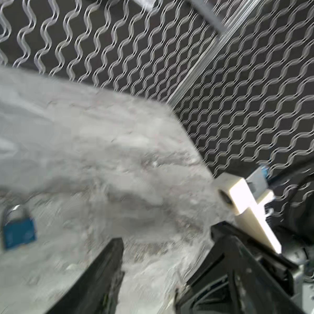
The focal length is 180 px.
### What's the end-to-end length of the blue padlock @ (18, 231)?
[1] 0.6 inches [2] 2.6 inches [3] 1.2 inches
2

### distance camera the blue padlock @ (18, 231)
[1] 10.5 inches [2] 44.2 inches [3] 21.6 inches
1

